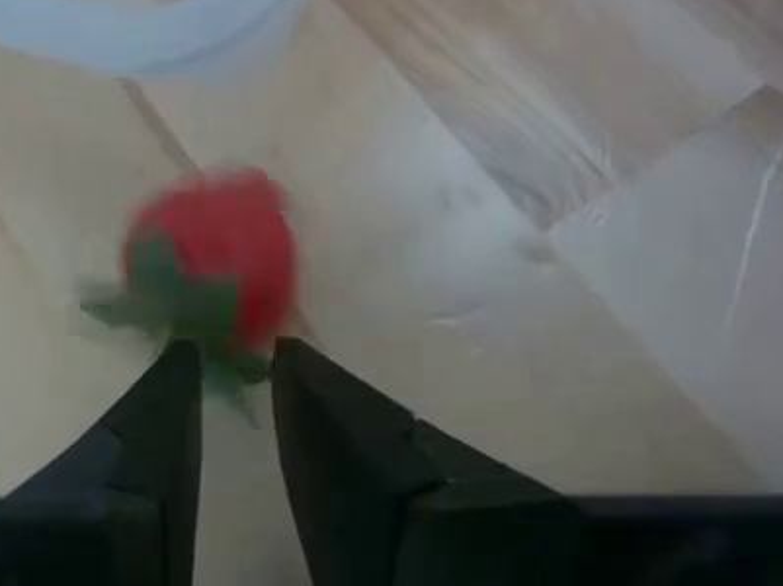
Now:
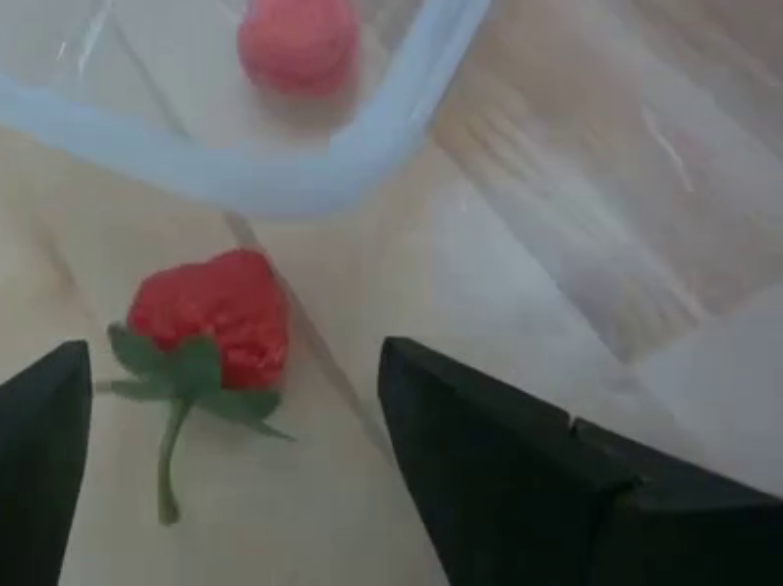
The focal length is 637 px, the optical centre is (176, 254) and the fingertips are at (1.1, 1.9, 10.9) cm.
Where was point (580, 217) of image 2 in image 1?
[496, 87]
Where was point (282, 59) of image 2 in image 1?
out of view
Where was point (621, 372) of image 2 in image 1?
[538, 239]
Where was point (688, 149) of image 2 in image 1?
[601, 7]
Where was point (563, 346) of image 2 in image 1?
[480, 217]
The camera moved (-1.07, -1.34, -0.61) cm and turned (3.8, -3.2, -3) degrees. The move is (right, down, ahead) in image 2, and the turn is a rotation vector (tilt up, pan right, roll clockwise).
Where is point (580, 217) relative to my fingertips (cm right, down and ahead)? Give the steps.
Same point in image 1: (496, 87)
Lens distortion: small
With the camera's turn undone = (496, 87) rotated by (-3.8, 3.2, 3) degrees = (544, 145)
Shift in y = 145 - 217 = -72 px
Pixels from centre = 145 - 254 = -109 px
Depth = (focal length * move down - pixels from centre * move ahead) / shift = (637 * (-1.34) - (-109) * (-0.61)) / (-72) = (-853.58 - 66.49) / (-72) = -920.07 / (-72) = 12.8 cm
Right of the camera = (x - centre x) * depth / focal length = (580 - 176) * 12.8 / 637 = 8.1 cm
Down from the camera = (y - centre y) * depth / focal length = (217 - 254) * 12.8 / 637 = -0.7 cm
From the fingertips = (right, down, depth) - fingertips = (8.1, -0.7, 12.8) - (1.1, 1.9, 10.9) = (7.0, -2.6, 1.9) cm
Is that point where the fingertips would close? no
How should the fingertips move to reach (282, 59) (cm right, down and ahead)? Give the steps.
Same point in image 1: out of view, so can't triangulate
Depth ≈ 13.2 cm
Right of the camera = (x - centre x) * depth / focal length = (282 - 176) * 13.2 / 637 = 2.2 cm
Down from the camera = (y - centre y) * depth / focal length = (59 - 254) * 13.2 / 637 = -4.0 cm
From the fingertips = (right, down, depth) - fingertips = (2.2, -4.0, 13.2) - (1.1, 1.9, 10.9) = (1.1, -5.9, 2.3) cm
Is that point where the fingertips would close? no
